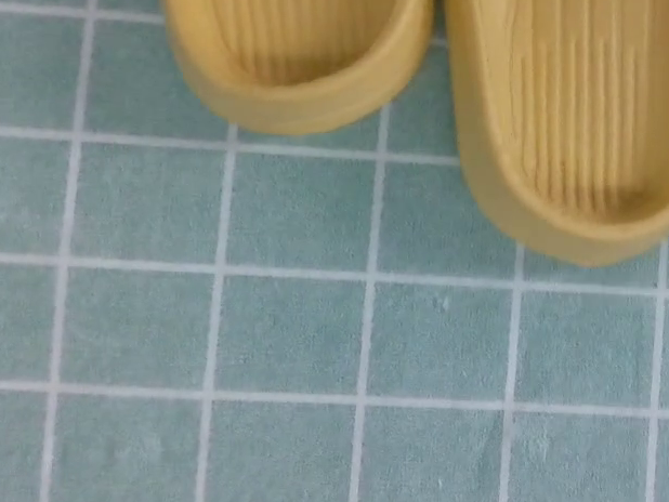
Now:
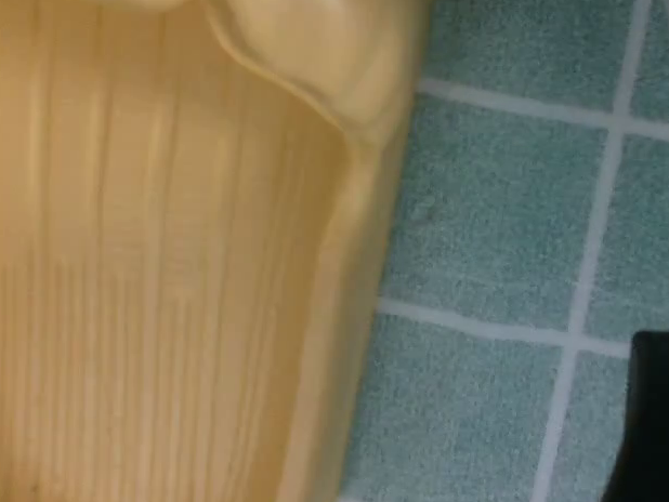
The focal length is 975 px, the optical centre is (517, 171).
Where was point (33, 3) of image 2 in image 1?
out of view
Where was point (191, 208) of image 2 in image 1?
[635, 2]
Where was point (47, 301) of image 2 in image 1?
[568, 57]
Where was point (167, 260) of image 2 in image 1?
[625, 29]
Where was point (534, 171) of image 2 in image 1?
out of view
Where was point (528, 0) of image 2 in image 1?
out of view
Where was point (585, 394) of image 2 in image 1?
out of view
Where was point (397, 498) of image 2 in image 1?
out of view
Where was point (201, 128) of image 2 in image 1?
out of view
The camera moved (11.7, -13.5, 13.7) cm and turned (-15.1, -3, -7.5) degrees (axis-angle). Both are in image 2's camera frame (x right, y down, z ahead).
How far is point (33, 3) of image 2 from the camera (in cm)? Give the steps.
Match in image 1: out of view, so can't triangulate
Depth ≈ 14.8 cm
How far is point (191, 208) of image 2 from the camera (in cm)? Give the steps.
Match in image 1: (635, 2)
Lens distortion: small
Without the rotation = (635, 2) rotated by (15.1, 3, 7.5) degrees = (741, -262)
Disparity in x = 741 - 191 = 550 px
Pixels from centre = 741 - 517 = 224 px
Depth = (focal length × move right - pixels from centre × move ahead) / disparity = (975 × 11.7 - 224 × 13.7) / 550 = (11407.5 - 3068.8) / 550 = 8338.7 / 550 = 15.2 cm
